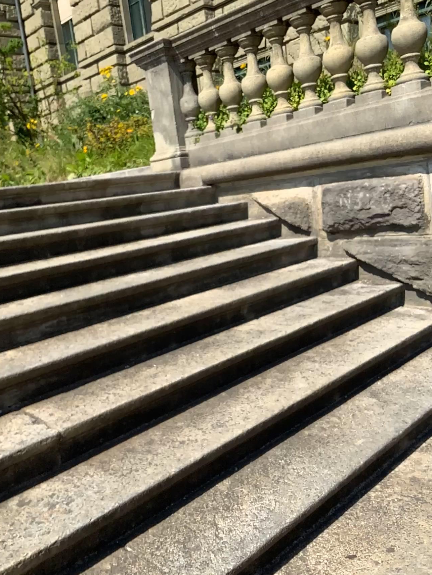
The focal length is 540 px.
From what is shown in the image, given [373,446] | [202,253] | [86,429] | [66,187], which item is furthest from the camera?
[66,187]

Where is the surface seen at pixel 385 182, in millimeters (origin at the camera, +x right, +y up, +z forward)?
(1012, 626, 3218)

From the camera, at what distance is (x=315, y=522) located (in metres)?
1.81

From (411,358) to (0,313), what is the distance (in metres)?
2.06

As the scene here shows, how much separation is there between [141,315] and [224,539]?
126 centimetres

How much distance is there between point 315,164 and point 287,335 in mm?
1338

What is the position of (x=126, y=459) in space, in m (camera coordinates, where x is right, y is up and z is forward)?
(-0.30, -0.58, 1.84)

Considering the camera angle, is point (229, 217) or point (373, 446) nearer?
point (373, 446)

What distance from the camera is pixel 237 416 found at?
81.6 inches

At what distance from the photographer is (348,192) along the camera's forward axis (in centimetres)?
338

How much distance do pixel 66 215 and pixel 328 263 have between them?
1700mm

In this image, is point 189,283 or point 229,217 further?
point 229,217

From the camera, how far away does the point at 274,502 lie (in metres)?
1.75

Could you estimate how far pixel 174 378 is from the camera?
2154 mm

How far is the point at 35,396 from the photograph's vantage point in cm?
209

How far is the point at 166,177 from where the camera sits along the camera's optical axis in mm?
4178

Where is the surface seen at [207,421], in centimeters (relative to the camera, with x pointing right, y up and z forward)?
(-3, -51, 206)

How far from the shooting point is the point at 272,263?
3586 millimetres

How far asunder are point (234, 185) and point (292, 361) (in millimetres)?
1764

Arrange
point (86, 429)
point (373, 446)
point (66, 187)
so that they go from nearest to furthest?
point (86, 429) < point (373, 446) < point (66, 187)

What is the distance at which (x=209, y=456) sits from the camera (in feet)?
6.16

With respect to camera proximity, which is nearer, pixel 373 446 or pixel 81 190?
pixel 373 446

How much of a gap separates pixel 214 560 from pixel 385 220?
7.83ft
